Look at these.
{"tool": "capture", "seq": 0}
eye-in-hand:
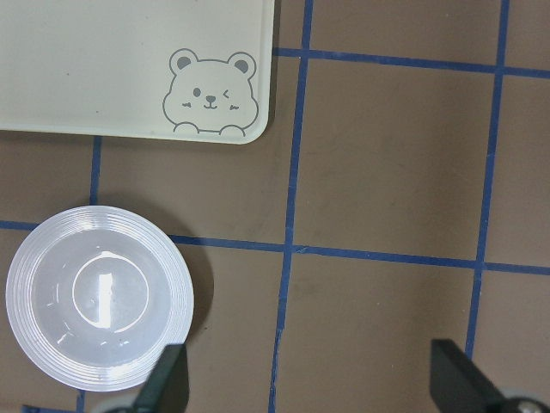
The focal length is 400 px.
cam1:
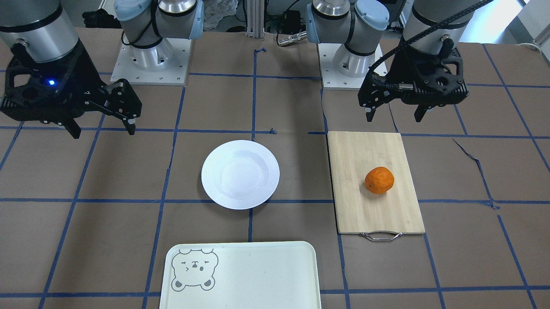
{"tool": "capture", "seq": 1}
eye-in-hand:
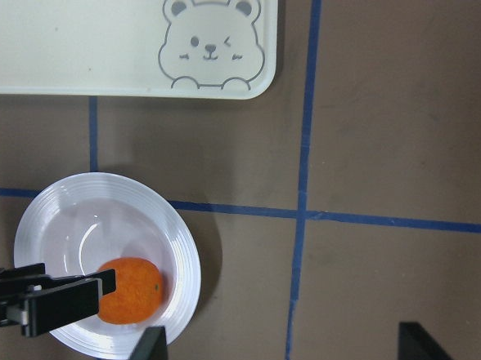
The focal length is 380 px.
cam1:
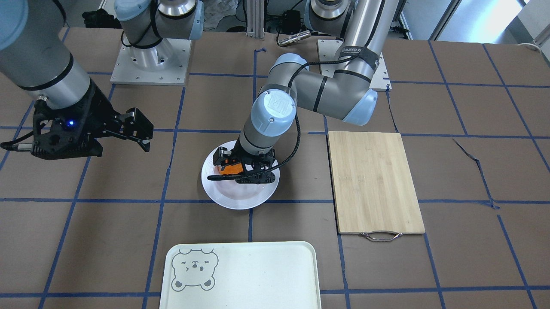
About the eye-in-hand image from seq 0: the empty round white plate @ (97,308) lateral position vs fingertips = left 23.7 cm
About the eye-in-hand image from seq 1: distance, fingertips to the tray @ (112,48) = 37.8 cm
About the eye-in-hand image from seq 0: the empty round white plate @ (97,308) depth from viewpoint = 49.9 cm
